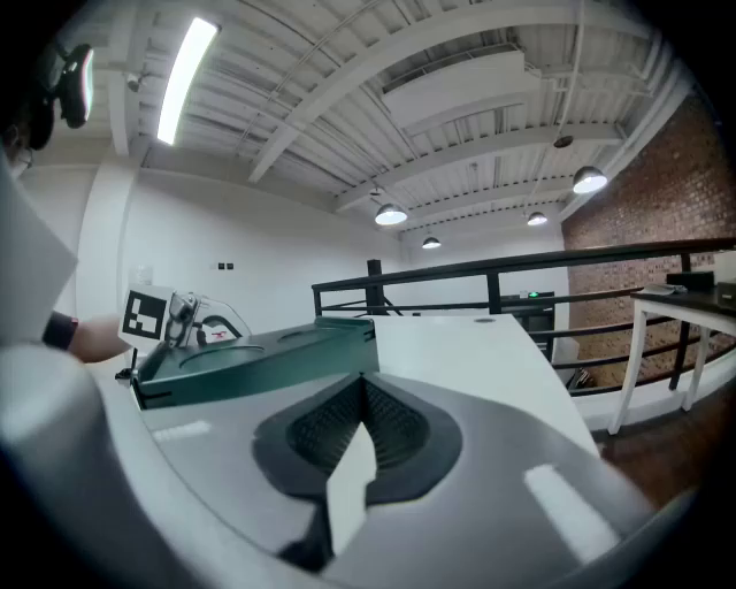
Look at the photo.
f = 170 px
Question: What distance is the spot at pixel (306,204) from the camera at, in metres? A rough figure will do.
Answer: approximately 2.71 metres

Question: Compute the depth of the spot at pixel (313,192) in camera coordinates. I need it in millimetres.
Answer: approximately 2813 millimetres

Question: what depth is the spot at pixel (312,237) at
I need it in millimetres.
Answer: approximately 2805 millimetres

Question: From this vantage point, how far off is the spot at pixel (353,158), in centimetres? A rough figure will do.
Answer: approximately 217 centimetres

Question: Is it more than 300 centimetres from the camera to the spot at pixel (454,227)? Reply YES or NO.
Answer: YES

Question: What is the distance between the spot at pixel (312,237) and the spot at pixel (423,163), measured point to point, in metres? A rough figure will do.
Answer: approximately 2.12 metres

